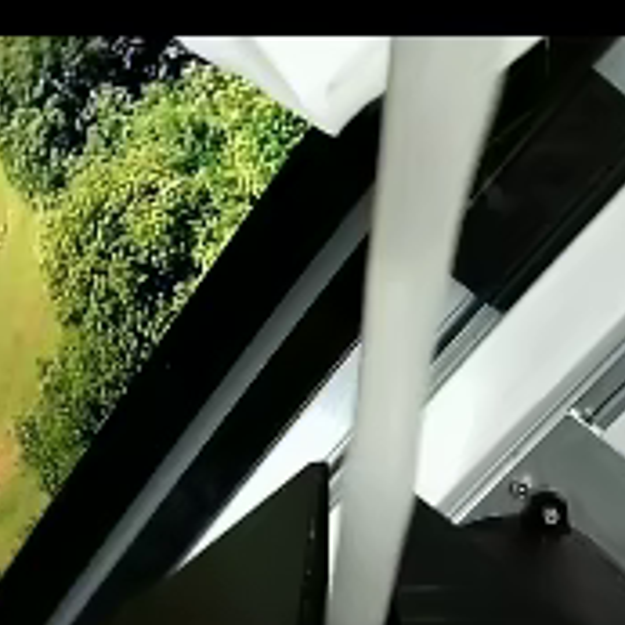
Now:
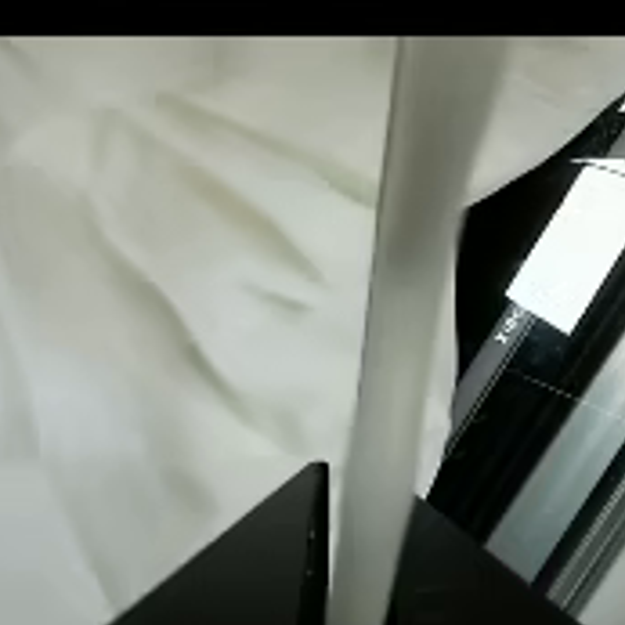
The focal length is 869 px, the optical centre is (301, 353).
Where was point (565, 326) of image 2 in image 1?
out of view
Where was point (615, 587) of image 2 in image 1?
out of view
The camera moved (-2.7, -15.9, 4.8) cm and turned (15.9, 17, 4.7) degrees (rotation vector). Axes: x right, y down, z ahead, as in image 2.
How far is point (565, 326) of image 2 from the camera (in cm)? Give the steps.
Match in image 1: out of view, so can't triangulate
Depth ≈ 29.6 cm
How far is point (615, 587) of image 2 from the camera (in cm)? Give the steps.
Match in image 1: out of view, so can't triangulate
Depth ≈ 31.4 cm
